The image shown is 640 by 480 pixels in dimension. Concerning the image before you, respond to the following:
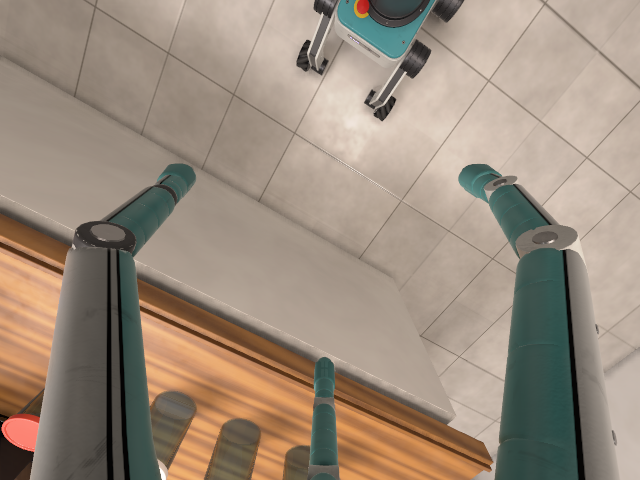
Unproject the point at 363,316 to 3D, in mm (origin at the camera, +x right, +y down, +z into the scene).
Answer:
(153, 269, 954)

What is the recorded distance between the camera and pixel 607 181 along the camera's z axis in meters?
1.279

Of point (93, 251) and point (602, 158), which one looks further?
point (602, 158)

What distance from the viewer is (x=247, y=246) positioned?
92.3cm

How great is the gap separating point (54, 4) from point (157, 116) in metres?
0.516

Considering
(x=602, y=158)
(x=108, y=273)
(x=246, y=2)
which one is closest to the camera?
(x=108, y=273)

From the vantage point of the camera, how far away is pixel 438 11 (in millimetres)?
806

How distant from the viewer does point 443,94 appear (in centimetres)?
116.0

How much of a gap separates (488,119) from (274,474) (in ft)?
4.976

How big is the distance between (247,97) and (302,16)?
14.78 inches

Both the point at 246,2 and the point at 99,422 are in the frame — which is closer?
the point at 99,422

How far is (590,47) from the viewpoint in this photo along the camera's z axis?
108.9cm

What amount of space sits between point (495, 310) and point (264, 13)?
1.844 meters

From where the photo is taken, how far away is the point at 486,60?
111.2cm

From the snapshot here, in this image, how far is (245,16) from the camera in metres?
1.074

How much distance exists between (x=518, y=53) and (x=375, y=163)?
69.6 cm

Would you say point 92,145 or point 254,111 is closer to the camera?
point 92,145

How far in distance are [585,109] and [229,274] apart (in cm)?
159.7

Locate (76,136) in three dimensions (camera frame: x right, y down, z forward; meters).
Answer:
(-0.823, -0.350, 0.918)

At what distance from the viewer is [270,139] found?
4.068 ft

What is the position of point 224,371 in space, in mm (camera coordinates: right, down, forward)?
(-211, 290, 599)

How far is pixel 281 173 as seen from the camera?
129.5 centimetres

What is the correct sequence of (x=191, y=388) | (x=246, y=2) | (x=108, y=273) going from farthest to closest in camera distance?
(x=246, y=2) → (x=191, y=388) → (x=108, y=273)
